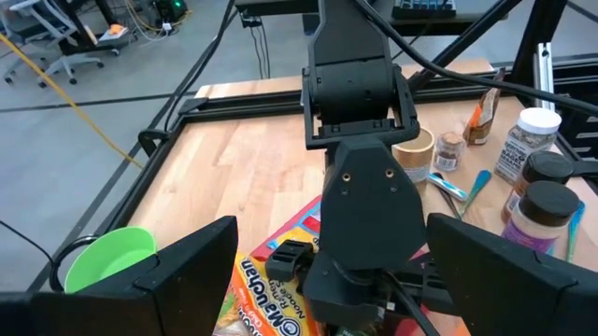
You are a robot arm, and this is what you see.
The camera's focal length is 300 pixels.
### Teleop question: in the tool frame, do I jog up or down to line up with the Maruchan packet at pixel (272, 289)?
You'd move down.

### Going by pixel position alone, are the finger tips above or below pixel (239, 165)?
The finger tips appear below pixel (239, 165) in the 2D image.

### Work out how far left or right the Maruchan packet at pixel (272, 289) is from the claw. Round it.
From here, 4cm to the left.

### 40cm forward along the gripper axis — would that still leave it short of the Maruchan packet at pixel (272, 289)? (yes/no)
no

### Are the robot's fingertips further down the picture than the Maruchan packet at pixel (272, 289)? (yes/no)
No.

